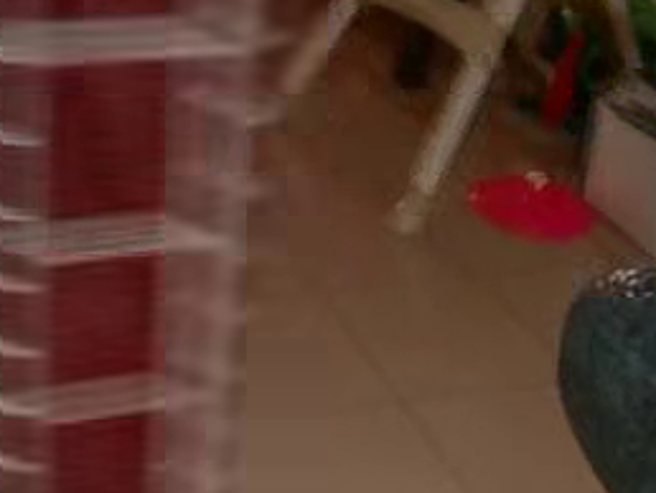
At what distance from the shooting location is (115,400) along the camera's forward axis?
279 mm

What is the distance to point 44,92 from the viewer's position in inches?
8.90

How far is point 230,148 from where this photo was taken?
25.2 cm

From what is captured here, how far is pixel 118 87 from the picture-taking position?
23.1 centimetres

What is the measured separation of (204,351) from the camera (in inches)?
11.09

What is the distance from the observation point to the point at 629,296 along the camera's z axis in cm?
9.8

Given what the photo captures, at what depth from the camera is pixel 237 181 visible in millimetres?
257

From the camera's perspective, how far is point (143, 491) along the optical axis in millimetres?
301

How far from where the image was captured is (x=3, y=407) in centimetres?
27.3
